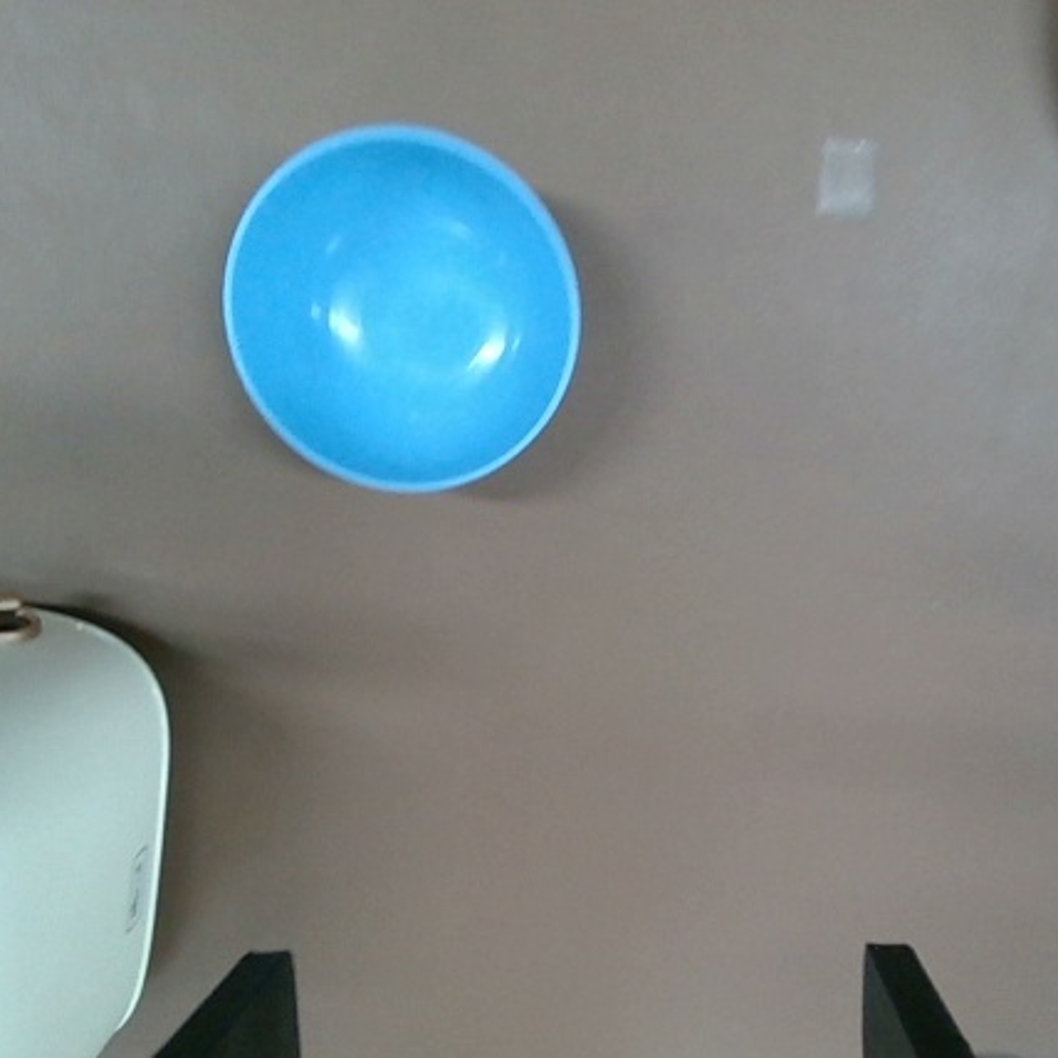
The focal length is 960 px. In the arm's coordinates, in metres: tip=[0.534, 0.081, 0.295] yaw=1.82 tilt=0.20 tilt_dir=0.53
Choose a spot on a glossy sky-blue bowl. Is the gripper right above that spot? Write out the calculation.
Glossy sky-blue bowl: at (399, 307)
Where the gripper would land: (586, 559)
Error right in the image ≈ -0.076 m
Error up in the image ≈ 0.115 m
Image right, in the arm's axes = (cos(yaw), sin(yaw)) = (cos(1.82), sin(1.82)) = (-0.247, 0.969)
Image up, in the arm's axes = (-sin(yaw), cos(yaw)) = (-0.969, -0.247)
Move = error right * image right + error up * image up = -0.076 * (-0.247, 0.969) + 0.115 * (-0.969, -0.247) = (-0.093, -0.102) m
New position = tip + move = (0.534, 0.081) + (-0.093, -0.102) = (0.441, -0.021) m
Length of the move = sqrt((-0.093)^2 + (-0.102)^2) = 0.138 m
Lined up (within 0.02 m)? 0.138 >= 0.02, so no
